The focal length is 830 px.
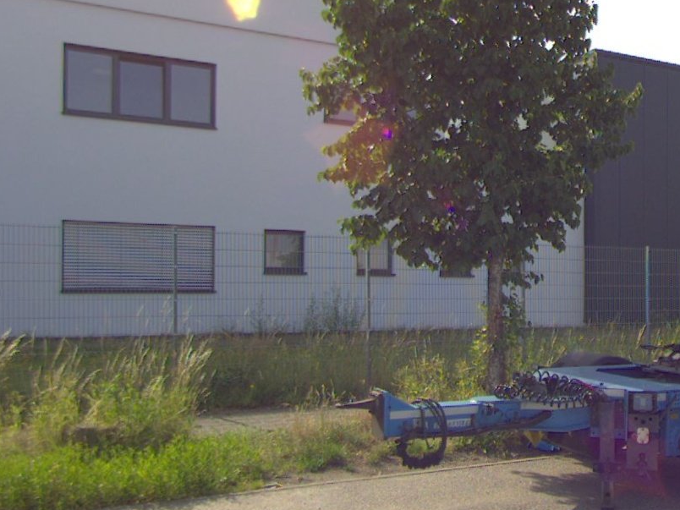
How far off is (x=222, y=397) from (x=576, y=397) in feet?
19.3

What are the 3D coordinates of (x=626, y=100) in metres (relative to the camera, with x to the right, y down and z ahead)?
(3.06, -1.62, 8.61)

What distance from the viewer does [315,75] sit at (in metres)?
7.75

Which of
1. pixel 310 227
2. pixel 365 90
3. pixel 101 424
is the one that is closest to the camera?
pixel 101 424

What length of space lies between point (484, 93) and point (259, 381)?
495cm

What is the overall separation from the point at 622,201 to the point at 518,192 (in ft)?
60.7

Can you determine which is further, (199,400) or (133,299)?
(133,299)

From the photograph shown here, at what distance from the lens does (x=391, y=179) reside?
8458 mm

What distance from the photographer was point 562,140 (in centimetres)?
845

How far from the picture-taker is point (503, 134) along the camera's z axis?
27.0 feet

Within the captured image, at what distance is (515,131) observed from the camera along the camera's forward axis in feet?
28.6

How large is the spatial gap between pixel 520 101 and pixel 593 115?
50.9 inches

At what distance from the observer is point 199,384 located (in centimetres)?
1115

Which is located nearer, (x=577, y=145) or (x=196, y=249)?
(x=577, y=145)

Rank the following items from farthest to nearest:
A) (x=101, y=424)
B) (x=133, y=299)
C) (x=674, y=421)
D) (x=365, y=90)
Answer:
(x=133, y=299)
(x=365, y=90)
(x=101, y=424)
(x=674, y=421)

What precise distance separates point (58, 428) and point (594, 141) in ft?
18.6

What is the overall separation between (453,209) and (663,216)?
786 inches

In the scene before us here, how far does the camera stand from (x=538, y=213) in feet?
28.4

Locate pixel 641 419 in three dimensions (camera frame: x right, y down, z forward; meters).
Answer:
(2.13, 1.12, 5.62)

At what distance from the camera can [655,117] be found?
25856 mm

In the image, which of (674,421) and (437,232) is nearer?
(674,421)

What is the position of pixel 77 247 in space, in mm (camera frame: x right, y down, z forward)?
(-5806, -147, 20754)

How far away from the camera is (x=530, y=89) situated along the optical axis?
7.70 metres
